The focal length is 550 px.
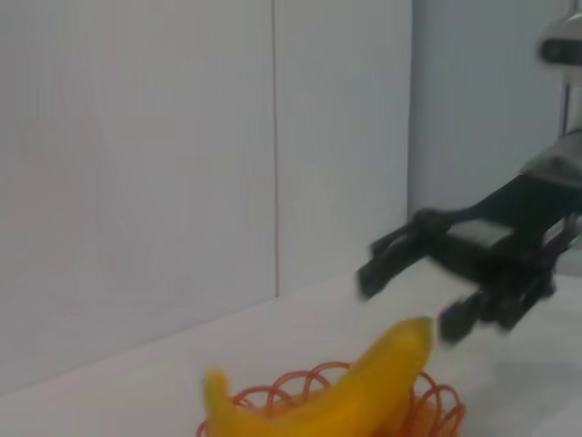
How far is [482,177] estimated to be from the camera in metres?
0.927

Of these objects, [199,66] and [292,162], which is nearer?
[199,66]

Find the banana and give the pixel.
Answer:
[364, 383]

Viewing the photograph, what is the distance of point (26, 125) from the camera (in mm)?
462

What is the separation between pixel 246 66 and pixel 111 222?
24.9cm

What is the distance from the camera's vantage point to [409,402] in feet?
1.299

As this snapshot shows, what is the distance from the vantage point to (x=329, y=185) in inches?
31.76

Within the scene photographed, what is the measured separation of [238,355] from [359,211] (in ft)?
1.306

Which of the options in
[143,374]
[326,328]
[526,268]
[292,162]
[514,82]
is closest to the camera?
[526,268]

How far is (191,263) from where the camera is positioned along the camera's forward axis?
61.6 centimetres

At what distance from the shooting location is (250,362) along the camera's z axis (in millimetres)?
530

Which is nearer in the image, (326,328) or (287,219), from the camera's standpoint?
(326,328)

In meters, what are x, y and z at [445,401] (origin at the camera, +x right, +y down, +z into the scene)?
(0.129, 0.145, 0.448)

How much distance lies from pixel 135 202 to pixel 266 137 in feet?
0.678

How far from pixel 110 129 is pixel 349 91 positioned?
410 mm

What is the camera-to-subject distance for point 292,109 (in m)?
0.724

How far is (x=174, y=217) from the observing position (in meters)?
0.590

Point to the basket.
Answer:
(441, 404)

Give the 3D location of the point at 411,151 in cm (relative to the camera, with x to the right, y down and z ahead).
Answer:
(22.7, -12.5, 99.8)
